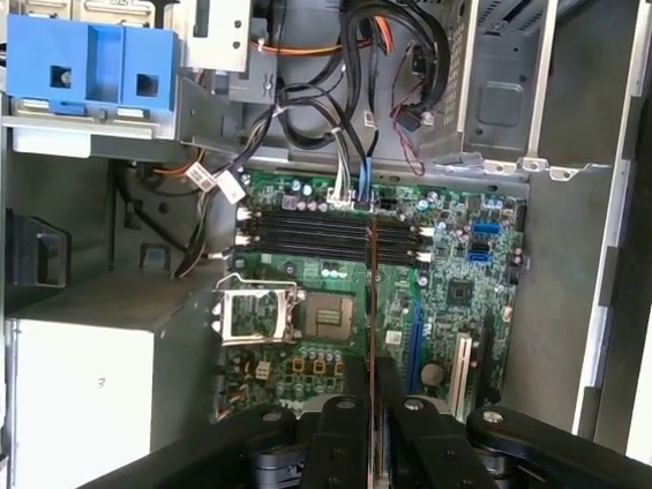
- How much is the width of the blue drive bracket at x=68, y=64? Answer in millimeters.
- The blue drive bracket at x=68, y=64 measures 40 millimeters across.
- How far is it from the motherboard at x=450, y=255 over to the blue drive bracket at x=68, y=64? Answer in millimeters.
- From the motherboard at x=450, y=255 to the blue drive bracket at x=68, y=64 it is 299 millimeters.
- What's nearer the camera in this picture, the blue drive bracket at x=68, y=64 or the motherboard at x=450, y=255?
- Looking at the blue drive bracket at x=68, y=64 and the motherboard at x=450, y=255, the camera sits closer to the blue drive bracket.
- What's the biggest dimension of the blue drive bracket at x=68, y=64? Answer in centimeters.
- The maximum extent of the blue drive bracket at x=68, y=64 is roughly 8.3 centimeters.
